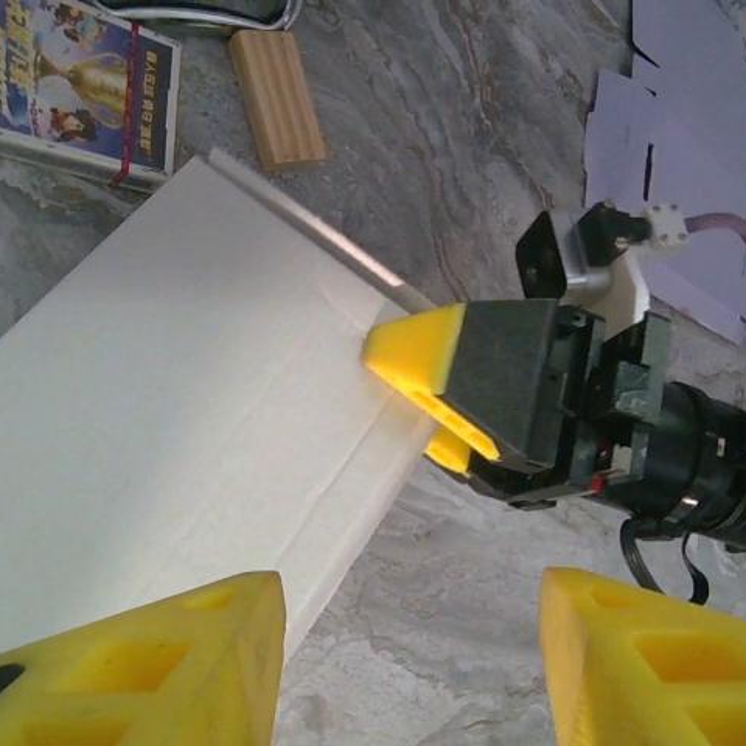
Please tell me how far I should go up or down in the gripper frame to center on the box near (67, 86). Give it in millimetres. The up/down offset of the box near (67, 86) from the tool axis, in gripper coordinates, is 72 millimetres up.
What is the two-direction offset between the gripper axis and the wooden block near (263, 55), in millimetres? It's 67 millimetres to the left and 84 millimetres up.
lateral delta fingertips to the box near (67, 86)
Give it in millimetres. It's 125 millimetres to the left.
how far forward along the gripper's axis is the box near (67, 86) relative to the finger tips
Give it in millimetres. Something like 173 millimetres.
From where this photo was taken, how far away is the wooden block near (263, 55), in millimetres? 276 millimetres, roughly.
